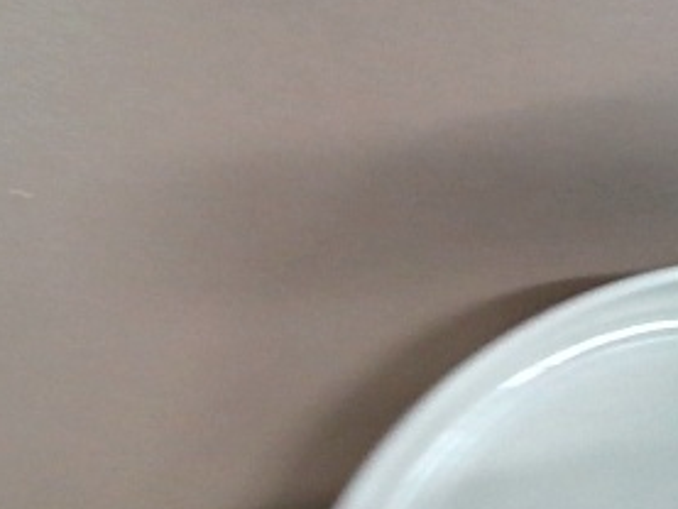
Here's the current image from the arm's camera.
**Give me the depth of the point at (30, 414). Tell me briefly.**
The camera depth at the point at (30, 414) is 21 centimetres.

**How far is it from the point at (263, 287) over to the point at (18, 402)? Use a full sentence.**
The point at (18, 402) lies at a distance from the point at (263, 287) of about 6 centimetres.

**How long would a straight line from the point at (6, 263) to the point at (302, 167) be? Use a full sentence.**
As the crow flies, the point at (6, 263) to the point at (302, 167) is 6 centimetres.

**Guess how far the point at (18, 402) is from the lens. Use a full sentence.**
From where the picture was taken, the point at (18, 402) is about 21 centimetres away.

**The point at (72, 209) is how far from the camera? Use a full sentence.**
In camera coordinates, the point at (72, 209) has a depth of 20 centimetres.

